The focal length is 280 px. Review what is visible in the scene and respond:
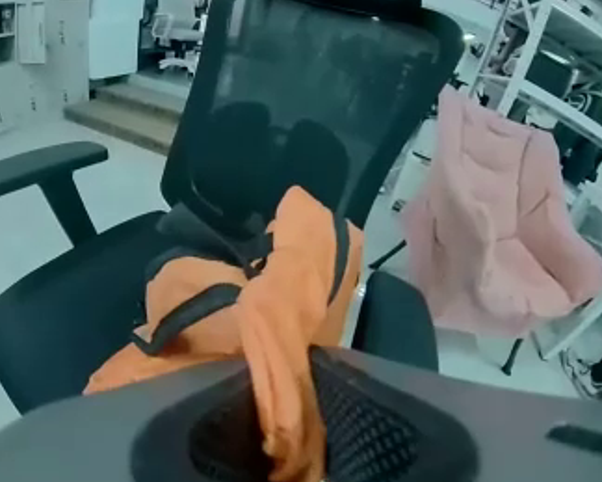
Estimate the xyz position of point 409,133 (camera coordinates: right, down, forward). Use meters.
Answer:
(0.194, -0.188, 0.456)

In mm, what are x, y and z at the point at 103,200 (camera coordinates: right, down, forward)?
(-1039, -196, 1277)

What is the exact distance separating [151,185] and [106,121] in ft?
2.619

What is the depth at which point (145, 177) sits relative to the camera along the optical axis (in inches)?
58.75

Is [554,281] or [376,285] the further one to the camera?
[554,281]

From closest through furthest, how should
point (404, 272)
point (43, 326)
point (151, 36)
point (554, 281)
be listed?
1. point (43, 326)
2. point (554, 281)
3. point (404, 272)
4. point (151, 36)

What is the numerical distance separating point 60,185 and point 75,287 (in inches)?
6.94

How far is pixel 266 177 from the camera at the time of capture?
52.8 centimetres

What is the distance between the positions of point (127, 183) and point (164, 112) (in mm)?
801

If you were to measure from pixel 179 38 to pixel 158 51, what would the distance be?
1.395ft

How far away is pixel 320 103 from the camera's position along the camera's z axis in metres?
0.476

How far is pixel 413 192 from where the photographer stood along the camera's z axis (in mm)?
1842

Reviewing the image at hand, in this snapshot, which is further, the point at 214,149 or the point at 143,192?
the point at 143,192

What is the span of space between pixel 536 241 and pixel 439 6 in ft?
22.386

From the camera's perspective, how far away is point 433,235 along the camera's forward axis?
0.870 meters

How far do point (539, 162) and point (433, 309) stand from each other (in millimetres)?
812

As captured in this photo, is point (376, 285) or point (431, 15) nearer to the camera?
point (376, 285)

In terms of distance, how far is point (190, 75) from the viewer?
242.1 centimetres

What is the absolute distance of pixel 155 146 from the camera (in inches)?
65.70

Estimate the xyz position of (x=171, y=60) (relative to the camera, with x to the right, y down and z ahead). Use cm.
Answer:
(-132.6, -182.1, 235.7)

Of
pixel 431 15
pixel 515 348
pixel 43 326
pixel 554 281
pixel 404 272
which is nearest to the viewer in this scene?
pixel 43 326

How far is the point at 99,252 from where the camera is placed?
451 mm

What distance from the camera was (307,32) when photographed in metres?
0.449
